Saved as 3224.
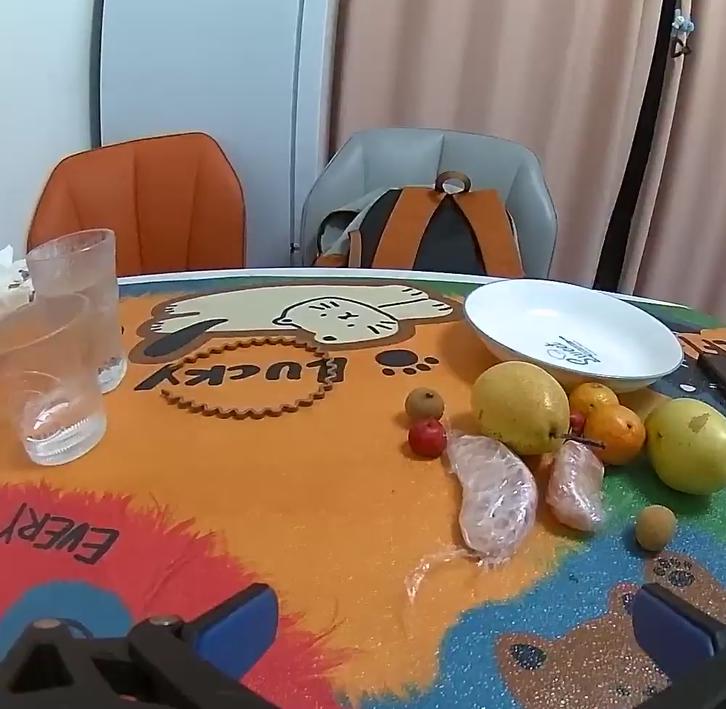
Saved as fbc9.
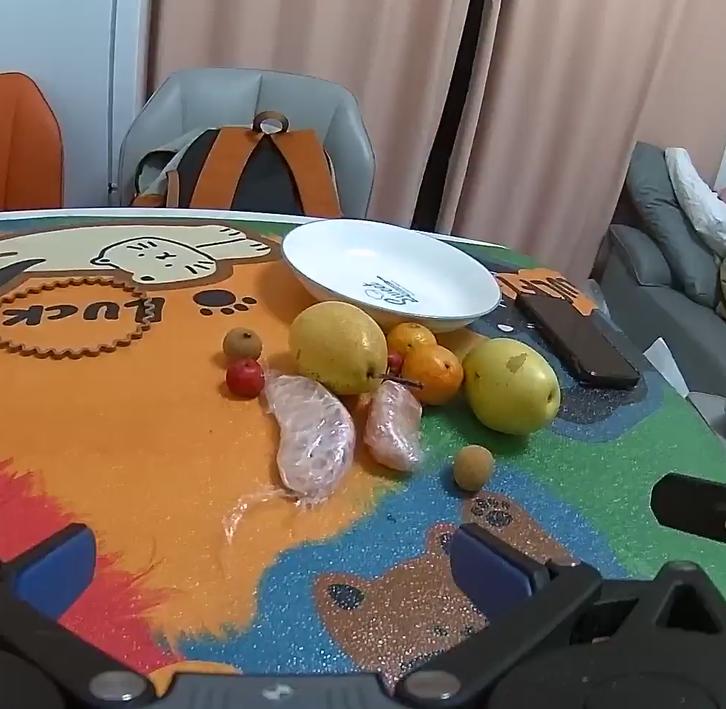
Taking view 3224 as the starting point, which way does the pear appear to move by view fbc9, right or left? left
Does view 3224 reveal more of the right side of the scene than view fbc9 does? no
